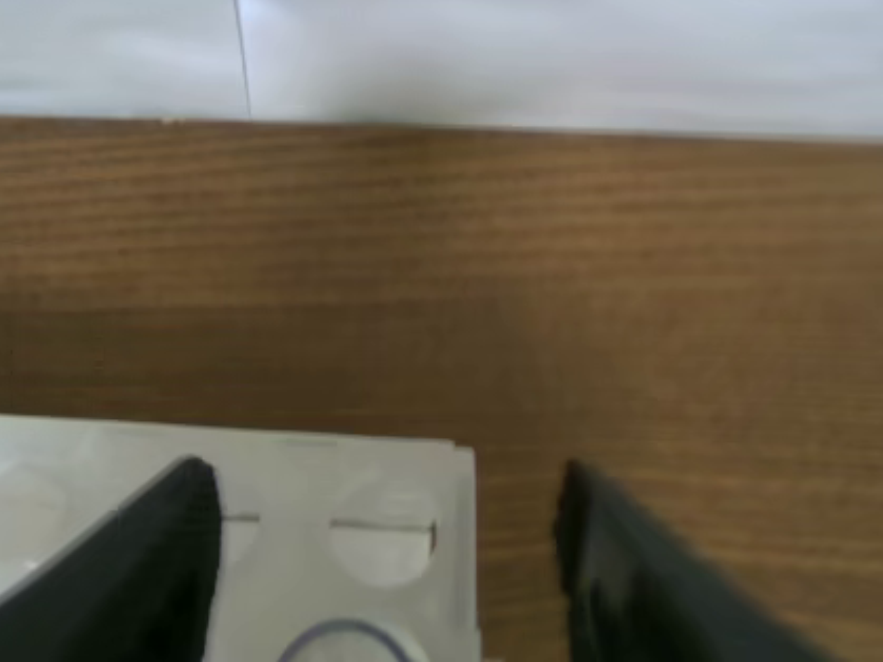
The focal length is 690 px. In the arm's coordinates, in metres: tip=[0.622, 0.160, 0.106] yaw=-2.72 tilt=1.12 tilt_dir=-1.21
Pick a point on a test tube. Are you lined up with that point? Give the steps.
Test tube: at (336, 633)
Going straight down, the gripper lands at: (384, 524)
Offset right in the image ~ -0.007 m
Offset up in the image ~ -0.018 m
Image right, in the arm's axes = (cos(yaw), sin(yaw)) = (cos(-2.72), sin(-2.72)) = (-0.912, -0.409)
Image up, in the arm's axes = (-sin(yaw), cos(yaw)) = (0.409, -0.912)
Move = offset right * image right + offset up * image up = -0.007 * (-0.912, -0.409) + (-0.018) * (0.409, -0.912) = (-0.001, 0.019) m
Goal = tip + move = (0.622, 0.160) + (-0.001, 0.019) = (0.621, 0.179) m
Length of the move = sqrt((-0.001)**2 + 0.019**2) = 0.019 m
Lined up (within 0.02 m)? 0.019 < 0.02, so yes
